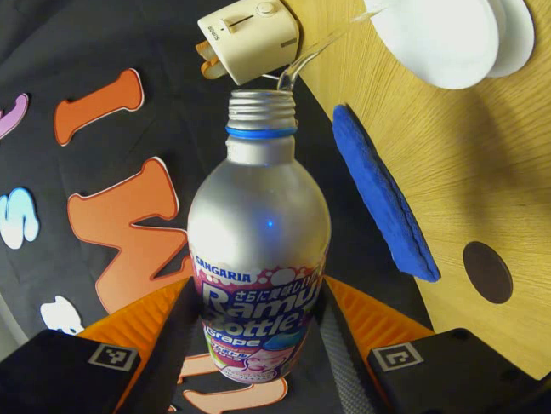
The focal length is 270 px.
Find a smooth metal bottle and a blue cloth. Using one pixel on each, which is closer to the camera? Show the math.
Smooth metal bottle: pixel (257, 217), depth ≈ 9.0 cm
Blue cloth: pixel (389, 209), depth ≈ 37.5 cm
Compare the depths: 9.0 < 37.5
Closer to the camera: smooth metal bottle
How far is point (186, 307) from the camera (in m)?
0.11
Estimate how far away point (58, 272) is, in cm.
48.8
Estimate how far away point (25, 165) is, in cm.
56.9
